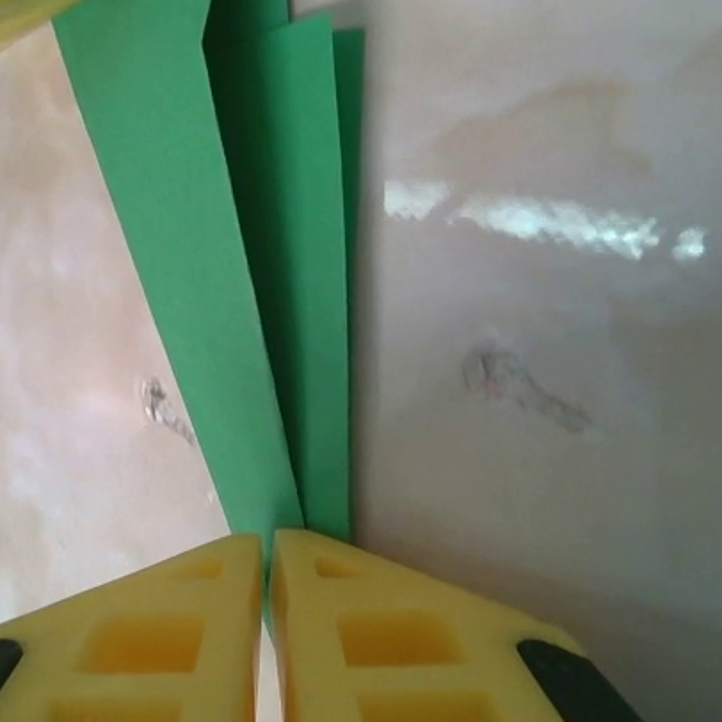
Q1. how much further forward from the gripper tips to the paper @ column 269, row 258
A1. 1.3 centimeters.

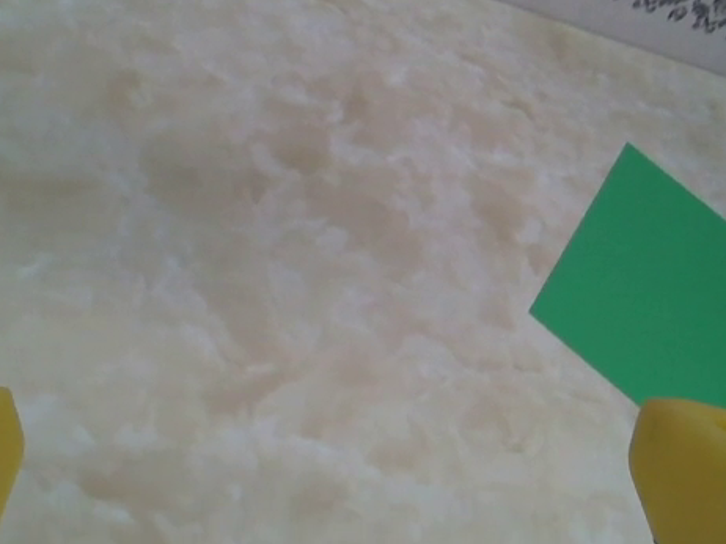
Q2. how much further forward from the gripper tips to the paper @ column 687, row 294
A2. 27.2 centimeters.

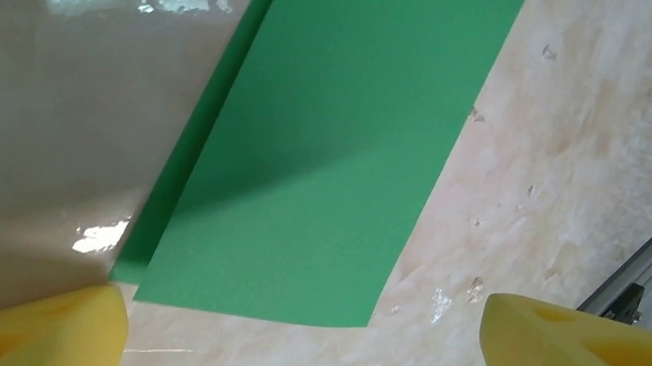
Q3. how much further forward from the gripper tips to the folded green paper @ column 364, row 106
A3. 5.0 centimeters.

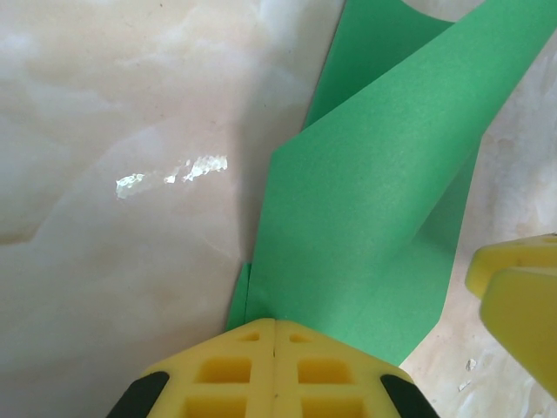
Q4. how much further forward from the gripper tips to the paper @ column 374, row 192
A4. 1.9 centimeters.

